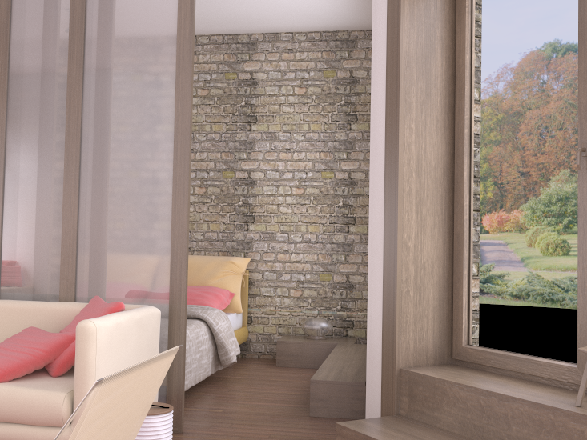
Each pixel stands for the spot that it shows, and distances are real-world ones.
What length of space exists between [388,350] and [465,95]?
145 centimetres

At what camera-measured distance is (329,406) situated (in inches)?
182

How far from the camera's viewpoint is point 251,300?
7017 millimetres

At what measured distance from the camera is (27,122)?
4.46 metres

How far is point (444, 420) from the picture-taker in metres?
3.44

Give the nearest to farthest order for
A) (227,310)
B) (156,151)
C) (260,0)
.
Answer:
(156,151), (260,0), (227,310)

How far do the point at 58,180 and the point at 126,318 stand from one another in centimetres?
130

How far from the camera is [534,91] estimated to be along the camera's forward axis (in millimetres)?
3499

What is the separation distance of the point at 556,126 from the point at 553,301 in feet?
2.71

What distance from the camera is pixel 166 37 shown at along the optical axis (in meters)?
4.28

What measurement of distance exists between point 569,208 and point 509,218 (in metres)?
0.36

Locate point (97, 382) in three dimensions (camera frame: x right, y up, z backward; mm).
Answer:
(-496, -412, -1797)

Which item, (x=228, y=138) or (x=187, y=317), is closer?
(x=187, y=317)

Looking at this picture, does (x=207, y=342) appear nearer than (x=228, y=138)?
Yes

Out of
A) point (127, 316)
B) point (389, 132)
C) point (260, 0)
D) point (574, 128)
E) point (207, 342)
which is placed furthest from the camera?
point (260, 0)

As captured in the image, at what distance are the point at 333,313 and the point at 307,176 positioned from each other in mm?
1356

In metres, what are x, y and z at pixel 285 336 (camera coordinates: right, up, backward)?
(-0.08, -1.12, -6.82)

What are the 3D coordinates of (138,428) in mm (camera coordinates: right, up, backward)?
(-527, -711, -2424)

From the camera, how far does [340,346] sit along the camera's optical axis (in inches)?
244

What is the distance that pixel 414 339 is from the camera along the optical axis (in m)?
3.79

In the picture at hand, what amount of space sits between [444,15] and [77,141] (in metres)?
2.30

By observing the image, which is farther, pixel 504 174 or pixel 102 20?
pixel 102 20

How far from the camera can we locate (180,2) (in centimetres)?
427
